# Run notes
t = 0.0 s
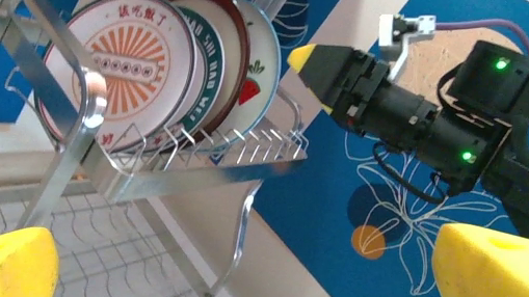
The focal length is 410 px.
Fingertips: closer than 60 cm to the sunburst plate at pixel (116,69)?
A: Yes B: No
A
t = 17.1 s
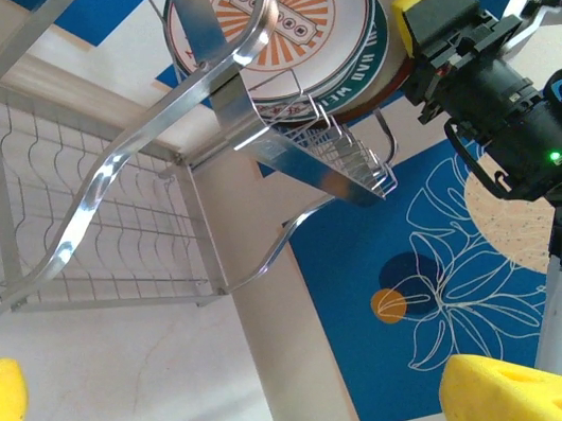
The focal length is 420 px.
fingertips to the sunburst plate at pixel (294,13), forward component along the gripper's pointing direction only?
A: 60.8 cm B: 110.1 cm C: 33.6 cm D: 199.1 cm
C
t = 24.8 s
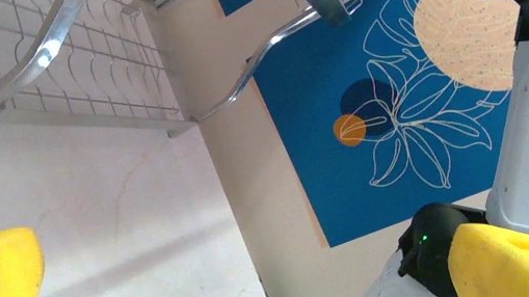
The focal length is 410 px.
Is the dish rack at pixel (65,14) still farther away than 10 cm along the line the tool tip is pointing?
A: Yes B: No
A
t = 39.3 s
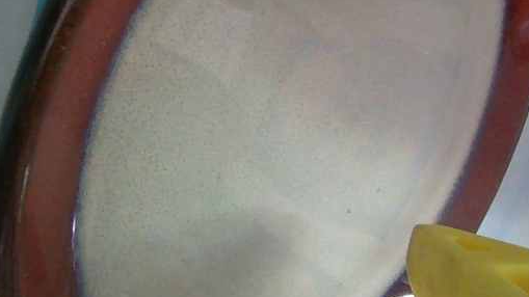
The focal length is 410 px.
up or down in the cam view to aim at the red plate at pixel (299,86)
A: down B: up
B
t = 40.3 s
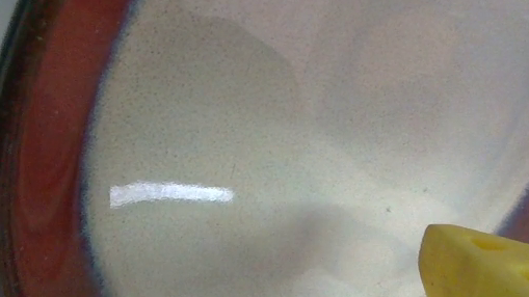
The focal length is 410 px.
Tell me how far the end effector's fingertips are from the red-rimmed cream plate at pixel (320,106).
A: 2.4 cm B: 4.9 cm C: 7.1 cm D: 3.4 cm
B
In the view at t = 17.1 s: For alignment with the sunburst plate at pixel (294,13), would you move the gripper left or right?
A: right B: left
A
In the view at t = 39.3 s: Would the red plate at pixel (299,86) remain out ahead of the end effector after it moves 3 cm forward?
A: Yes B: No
A
